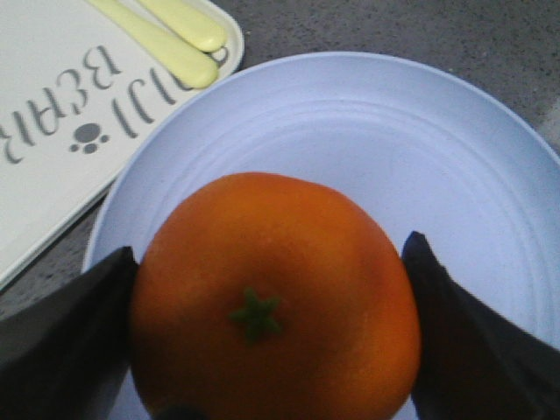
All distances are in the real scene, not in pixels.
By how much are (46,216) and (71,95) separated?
7.6 cm

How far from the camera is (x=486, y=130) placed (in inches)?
8.47

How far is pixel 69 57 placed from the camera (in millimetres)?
259

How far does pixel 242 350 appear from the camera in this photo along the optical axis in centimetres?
8.1

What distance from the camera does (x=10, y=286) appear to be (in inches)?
8.32

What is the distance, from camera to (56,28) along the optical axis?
10.52 inches

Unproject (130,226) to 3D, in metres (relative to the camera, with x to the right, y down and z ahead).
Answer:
(-0.069, 0.007, 0.198)

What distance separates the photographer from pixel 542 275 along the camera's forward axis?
19.8 centimetres

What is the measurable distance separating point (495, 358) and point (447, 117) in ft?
0.567

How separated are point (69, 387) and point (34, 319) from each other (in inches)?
0.55

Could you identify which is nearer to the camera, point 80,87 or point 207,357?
point 207,357

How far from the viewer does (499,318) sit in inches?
3.17

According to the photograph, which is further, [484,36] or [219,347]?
[484,36]

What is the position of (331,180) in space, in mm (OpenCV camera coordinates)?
(27, -15, 226)

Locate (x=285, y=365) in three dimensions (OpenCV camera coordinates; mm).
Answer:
(1, 28, 80)

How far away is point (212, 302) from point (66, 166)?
0.602 ft

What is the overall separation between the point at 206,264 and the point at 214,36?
0.206 m

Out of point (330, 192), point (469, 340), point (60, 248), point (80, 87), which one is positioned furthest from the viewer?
point (80, 87)

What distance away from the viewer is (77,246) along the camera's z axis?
218mm

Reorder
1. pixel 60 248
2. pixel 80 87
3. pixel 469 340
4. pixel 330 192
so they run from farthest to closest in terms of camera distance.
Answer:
pixel 80 87 → pixel 60 248 → pixel 330 192 → pixel 469 340

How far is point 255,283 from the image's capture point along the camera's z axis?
0.278 feet

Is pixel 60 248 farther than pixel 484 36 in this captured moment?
No

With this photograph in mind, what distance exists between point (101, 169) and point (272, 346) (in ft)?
0.597
